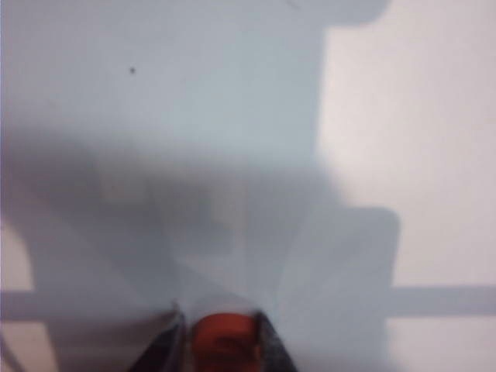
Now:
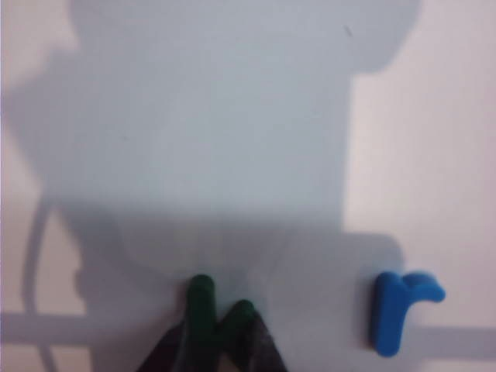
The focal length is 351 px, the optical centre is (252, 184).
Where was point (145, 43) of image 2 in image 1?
out of view
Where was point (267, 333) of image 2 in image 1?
on the gripper
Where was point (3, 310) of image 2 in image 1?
out of view
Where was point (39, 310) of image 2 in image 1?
out of view
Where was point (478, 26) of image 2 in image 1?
out of view
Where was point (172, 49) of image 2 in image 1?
out of view
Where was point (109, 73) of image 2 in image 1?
out of view
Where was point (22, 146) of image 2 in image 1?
out of view
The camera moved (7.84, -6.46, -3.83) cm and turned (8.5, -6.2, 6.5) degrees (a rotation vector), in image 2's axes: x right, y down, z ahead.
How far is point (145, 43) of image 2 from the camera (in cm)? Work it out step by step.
Same point in image 1: out of view, so can't triangulate
Estimated depth: about 8.2 cm
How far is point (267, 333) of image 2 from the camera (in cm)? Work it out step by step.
Same point in image 1: it moves with the camera, so can't triangulate
Estimated depth: about 8.7 cm
